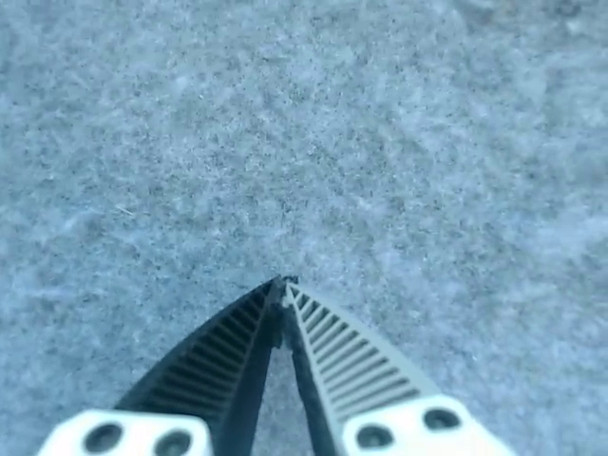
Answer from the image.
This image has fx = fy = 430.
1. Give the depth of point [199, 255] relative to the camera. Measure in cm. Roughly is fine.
About 14 centimeters
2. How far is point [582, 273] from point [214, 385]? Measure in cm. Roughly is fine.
About 12 centimeters
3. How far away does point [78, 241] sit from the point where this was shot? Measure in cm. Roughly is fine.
About 14 centimeters
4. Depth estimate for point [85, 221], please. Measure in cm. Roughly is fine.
About 14 centimeters
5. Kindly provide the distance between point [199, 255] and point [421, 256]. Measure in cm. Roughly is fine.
About 7 centimeters
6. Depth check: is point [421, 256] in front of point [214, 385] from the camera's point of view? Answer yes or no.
No
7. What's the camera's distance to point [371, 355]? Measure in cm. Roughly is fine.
About 9 centimeters
